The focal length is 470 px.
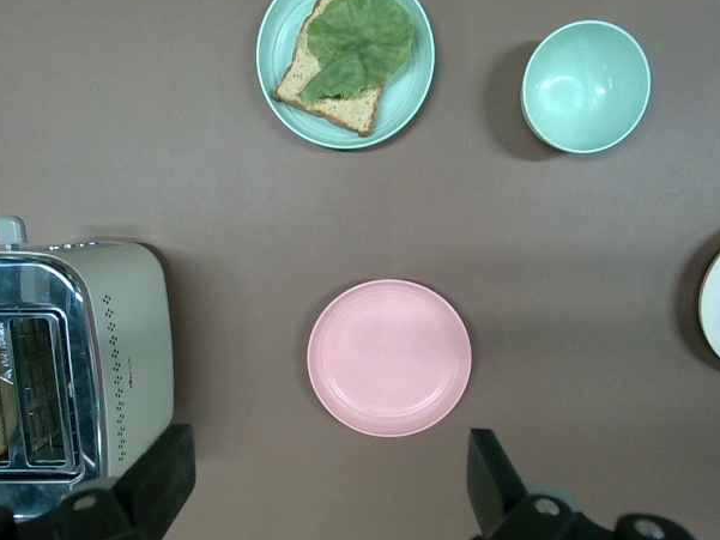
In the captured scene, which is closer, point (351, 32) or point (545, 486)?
point (351, 32)

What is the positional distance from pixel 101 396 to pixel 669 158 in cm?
66.7

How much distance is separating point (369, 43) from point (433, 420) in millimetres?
448

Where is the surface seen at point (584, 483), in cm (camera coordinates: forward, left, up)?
(60.0, -29.5, -28.1)

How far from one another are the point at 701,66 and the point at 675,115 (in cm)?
6.0

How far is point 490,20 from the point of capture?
536mm

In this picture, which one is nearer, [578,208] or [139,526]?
[139,526]

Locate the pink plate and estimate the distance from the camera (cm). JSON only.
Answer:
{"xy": [389, 358], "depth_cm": 58.0}

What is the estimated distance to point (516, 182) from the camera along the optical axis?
1.828 ft

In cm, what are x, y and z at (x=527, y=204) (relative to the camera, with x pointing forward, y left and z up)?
(56.0, -20.2, 7.9)

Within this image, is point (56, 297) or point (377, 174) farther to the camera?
point (377, 174)

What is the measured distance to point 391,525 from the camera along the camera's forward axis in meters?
0.614

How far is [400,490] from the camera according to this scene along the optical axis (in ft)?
1.995

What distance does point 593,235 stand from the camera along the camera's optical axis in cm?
56.3

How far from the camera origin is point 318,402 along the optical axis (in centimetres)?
59.6

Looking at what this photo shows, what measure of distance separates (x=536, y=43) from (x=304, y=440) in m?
0.562

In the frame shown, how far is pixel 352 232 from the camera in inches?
22.38

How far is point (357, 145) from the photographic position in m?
0.537
